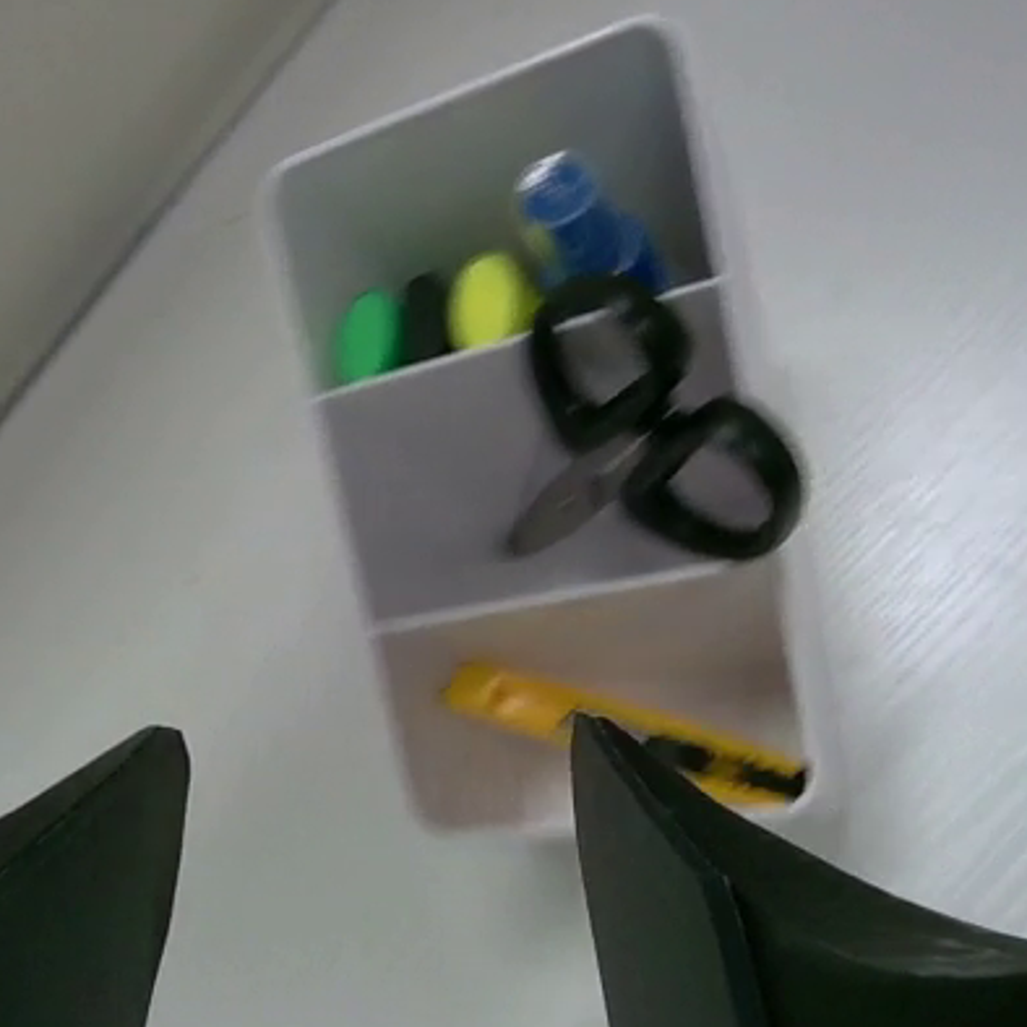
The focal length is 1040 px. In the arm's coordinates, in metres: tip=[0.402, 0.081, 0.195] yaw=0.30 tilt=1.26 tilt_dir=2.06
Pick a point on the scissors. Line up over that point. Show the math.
Scissors: at (632, 441)
Going straight down, the gripper lands at: (697, 851)
Offset right in the image ≈ 0.025 m, after correcting for the viewing angle (in raw pixels, the point is left of the landing spot)
Offset up in the image ≈ 0.069 m
Image right, in the arm's axes = (cos(yaw), sin(yaw)) = (cos(0.30), sin(0.30)) = (0.955, 0.296)
Image up, in the arm's axes = (-sin(yaw), cos(yaw)) = (-0.296, 0.955)
Move = offset right · image right + offset up · image up = 0.025 · (0.955, 0.296) + 0.069 · (-0.296, 0.955) = (0.003, 0.073) m
New position = tip + move = (0.402, 0.081) + (0.003, 0.073) = (0.405, 0.154) m
Distance to move = √(0.003² + 0.073²) = 0.073 m
Lined up before moving (within 0.02 m)? 0.073 ≥ 0.02, so no
